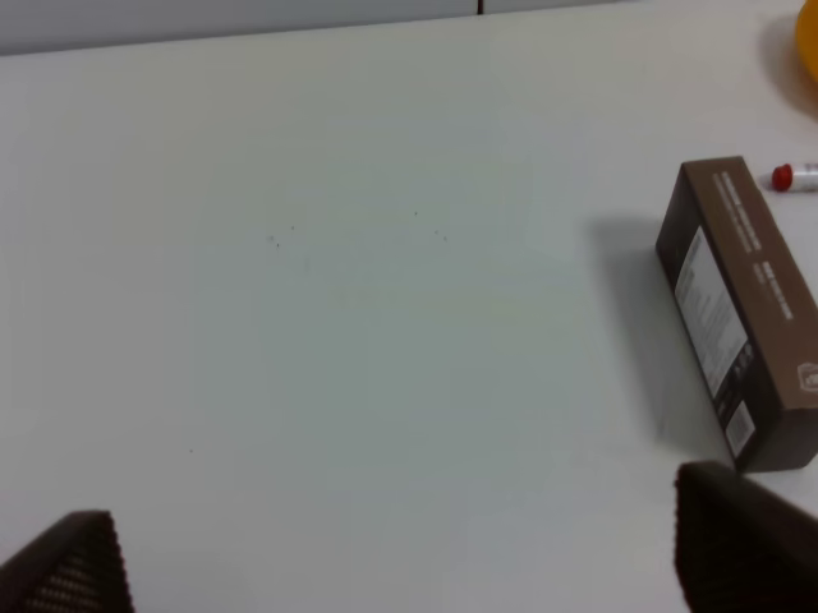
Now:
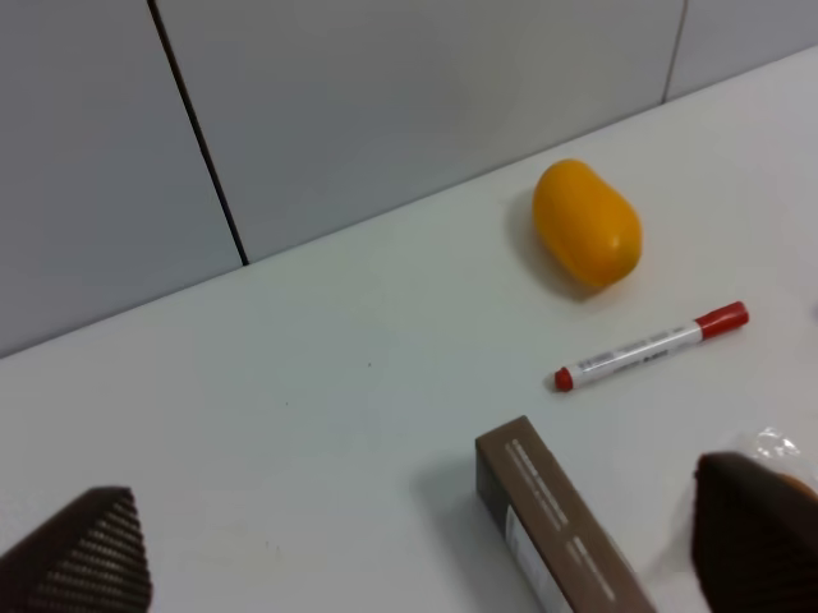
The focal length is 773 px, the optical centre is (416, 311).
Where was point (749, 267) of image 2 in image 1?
out of view
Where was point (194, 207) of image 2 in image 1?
out of view
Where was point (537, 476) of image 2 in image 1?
[739, 207]
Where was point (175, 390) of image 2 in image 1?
[392, 98]
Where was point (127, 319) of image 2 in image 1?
[364, 36]
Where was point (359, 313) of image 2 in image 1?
[582, 82]
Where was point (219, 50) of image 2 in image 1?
out of view
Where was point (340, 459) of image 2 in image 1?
[529, 188]
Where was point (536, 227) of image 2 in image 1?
[790, 56]
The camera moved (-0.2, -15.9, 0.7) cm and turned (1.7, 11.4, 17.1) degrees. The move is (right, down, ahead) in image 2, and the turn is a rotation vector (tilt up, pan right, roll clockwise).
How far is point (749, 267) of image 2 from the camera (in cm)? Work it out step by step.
Same point in image 1: out of view, so can't triangulate
Estimated depth ≈ 57.6 cm
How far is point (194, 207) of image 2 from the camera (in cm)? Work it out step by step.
Same point in image 1: out of view, so can't triangulate
Estimated depth ≈ 53.9 cm
